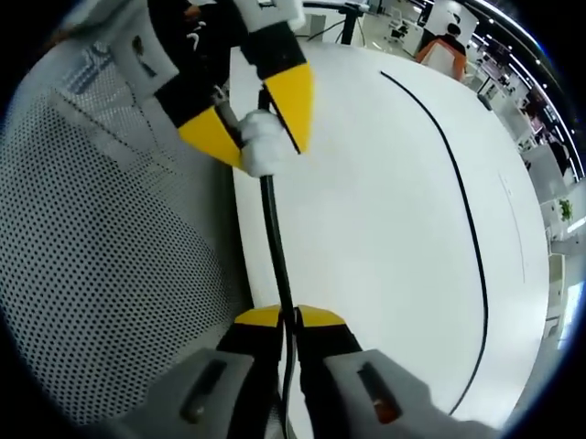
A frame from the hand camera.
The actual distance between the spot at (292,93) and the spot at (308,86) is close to 0.3 inches.
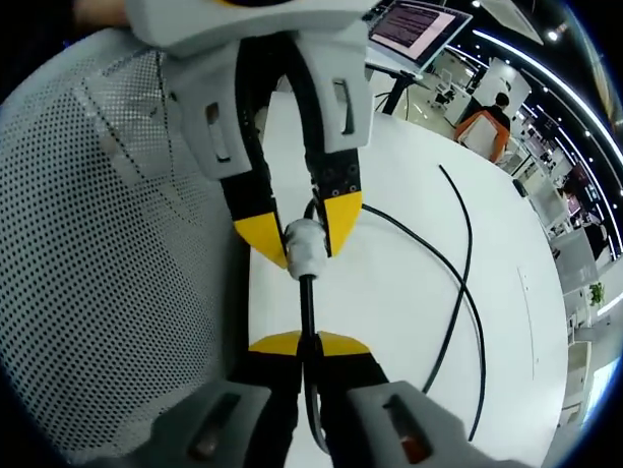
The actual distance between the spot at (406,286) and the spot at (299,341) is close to 7.3 inches.
